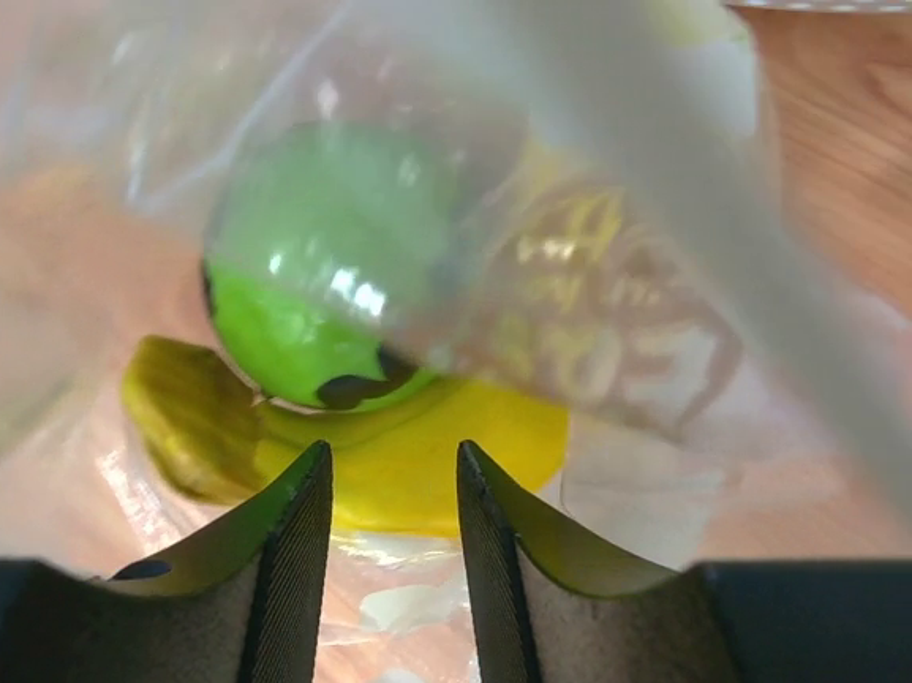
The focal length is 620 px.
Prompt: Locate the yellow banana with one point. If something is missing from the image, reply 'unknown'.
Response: (438, 467)

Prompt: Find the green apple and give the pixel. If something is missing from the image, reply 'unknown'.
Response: (316, 285)

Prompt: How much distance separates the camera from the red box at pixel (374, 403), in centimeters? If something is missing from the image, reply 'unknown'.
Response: unknown

